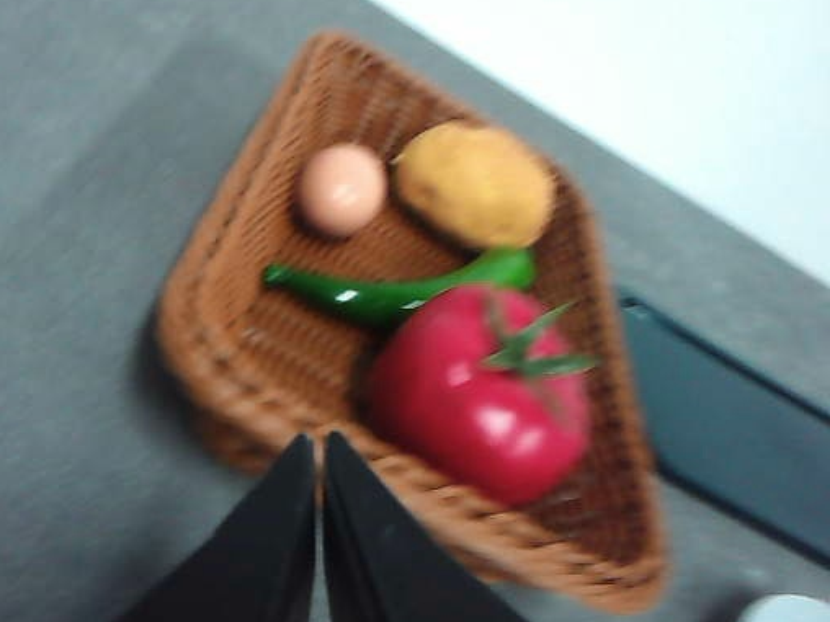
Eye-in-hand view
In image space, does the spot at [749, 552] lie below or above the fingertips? The spot at [749, 552] appears below the fingertips in the image.
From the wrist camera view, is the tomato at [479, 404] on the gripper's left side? no
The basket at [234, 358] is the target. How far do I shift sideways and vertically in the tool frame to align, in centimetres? The sideways and vertical offset from the gripper's axis to the basket at [234, 358] is 2.7 cm left and 3.0 cm down.
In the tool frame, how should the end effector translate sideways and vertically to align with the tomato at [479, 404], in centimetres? The gripper should go 5.2 cm right and 5.6 cm down.
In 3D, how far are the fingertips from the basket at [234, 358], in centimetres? Roughly 10.4 cm.
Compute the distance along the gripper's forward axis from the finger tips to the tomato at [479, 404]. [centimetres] Roughly 11.3 cm ahead of the tips.
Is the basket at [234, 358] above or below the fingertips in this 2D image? The basket at [234, 358] appears above the fingertips in the 2D image.
